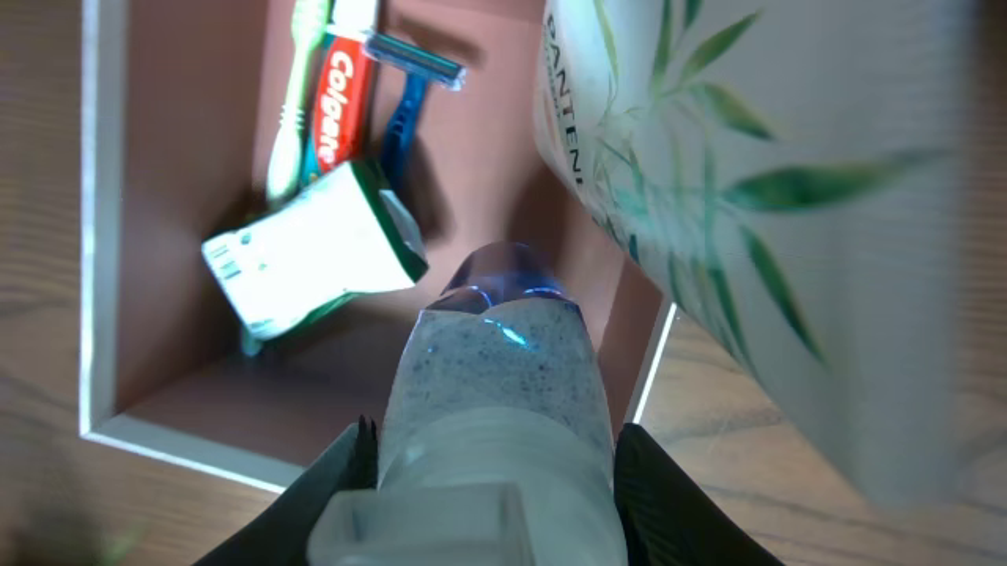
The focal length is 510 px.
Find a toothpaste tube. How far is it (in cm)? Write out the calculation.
Position in the image: (340, 96)
Endpoints: (318, 89), (369, 98)
Size in pixels = sqrt((369 - 318)**2 + (98 - 89)**2) = 52 px
Actual size ~ 2.2 cm
Depth = focal length * actual size / size in pixels = 510 * 2.2 / 52 = 21.6 cm
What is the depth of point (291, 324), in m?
0.230
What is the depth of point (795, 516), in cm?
26.0
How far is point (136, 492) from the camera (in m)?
0.304
